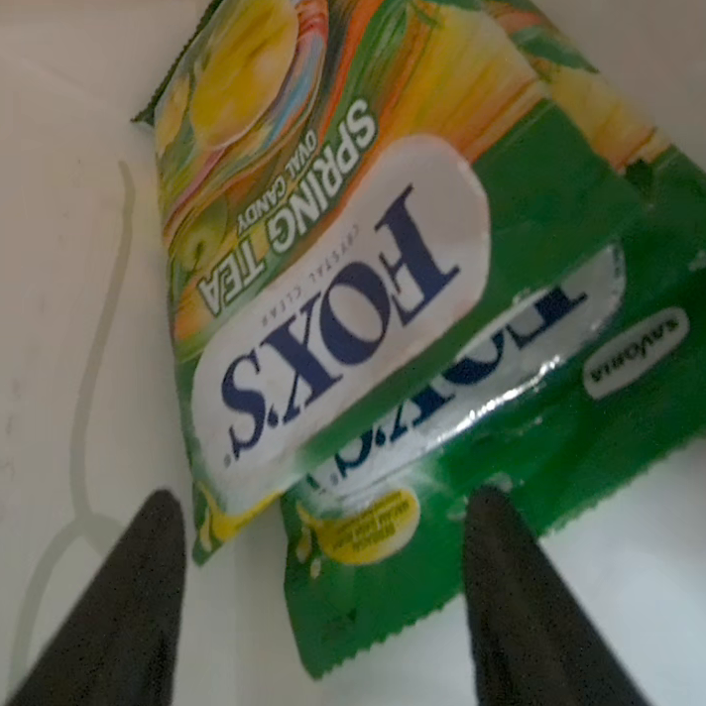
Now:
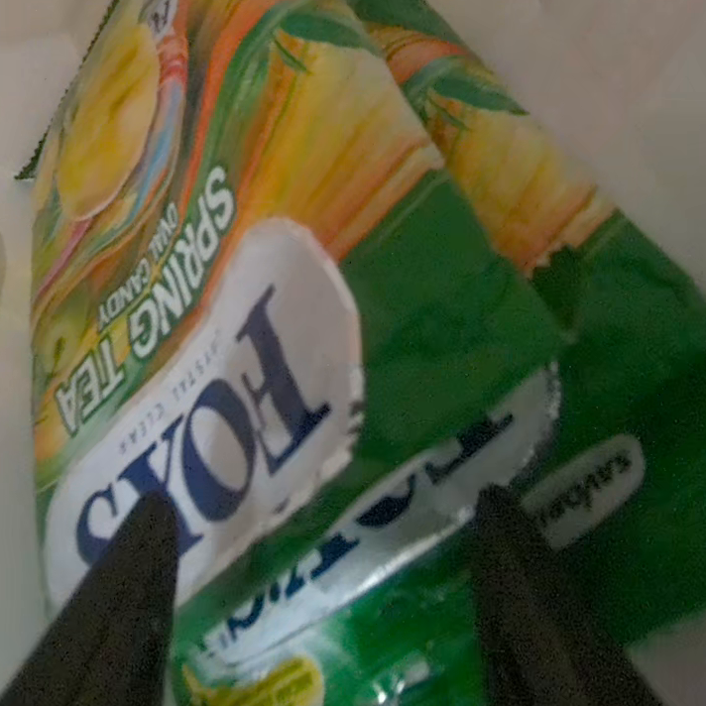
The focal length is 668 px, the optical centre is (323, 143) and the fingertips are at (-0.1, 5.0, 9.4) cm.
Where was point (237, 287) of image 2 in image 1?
[376, 190]
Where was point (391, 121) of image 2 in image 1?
[511, 64]
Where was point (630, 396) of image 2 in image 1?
[678, 278]
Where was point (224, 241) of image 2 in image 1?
[364, 156]
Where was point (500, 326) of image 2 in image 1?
[598, 201]
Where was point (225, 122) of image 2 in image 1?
[366, 66]
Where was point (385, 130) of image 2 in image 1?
[506, 70]
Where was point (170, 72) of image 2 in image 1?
[309, 28]
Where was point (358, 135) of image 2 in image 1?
[485, 73]
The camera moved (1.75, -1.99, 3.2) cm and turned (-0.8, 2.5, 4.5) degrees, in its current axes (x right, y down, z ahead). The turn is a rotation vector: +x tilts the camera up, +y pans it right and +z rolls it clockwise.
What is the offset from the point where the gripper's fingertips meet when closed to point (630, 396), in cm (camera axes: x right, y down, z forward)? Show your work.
In image 1: (678, 278)
Lens distortion: small
Without the rotation = (678, 278) rotated by (0.8, -2.5, -4.5) degrees = (649, 239)
Parallax in y = 239 - 396 = -157 px
Pixels from centre = 239 - 143 = 96 px
Depth = (focal length · move down - pixels from centre · move ahead) / parallax = (668 · (-1.99) - 96 · 3.2) / (-157) = (-1329.32 - 307.2) / (-157) = -1636.52 / (-157) = 10.4 cm
Right of the camera ≈ 4.8 cm
Down from the camera ≈ 3.7 cm
From the fingertips = (right, down, depth) - fingertips = (4.8, 3.7, 10.4) - (-0.1, 5.0, 9.4) = (4.9, -1.3, 1.0) cm
Would the fingertips close on that exact spot? maybe
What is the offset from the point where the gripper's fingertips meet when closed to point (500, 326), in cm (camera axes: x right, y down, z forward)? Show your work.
In image 1: (598, 201)
Lens distortion: small
Without the rotation = (598, 201) rotated by (0.8, -2.5, -4.5) degrees = (568, 170)
Parallax in y = 170 - 326 = -156 px
Pixels from centre = 170 - 143 = 27 px
Depth = (focal length · move down - pixels from centre · move ahead) / parallax = (668 · (-1.99) - 27 · 3.2) / (-156) = (-1329.32 - 86.4) / (-156) = -1415.72 / (-156) = 9.1 cm
Right of the camera ≈ 2.4 cm
Down from the camera ≈ 2.3 cm
From the fingertips = (right, down, depth) - fingertips = (2.4, 2.3, 9.1) - (-0.1, 5.0, 9.4) = (2.5, -2.7, -0.3) cm
Would the fingertips close on that exact spot? no
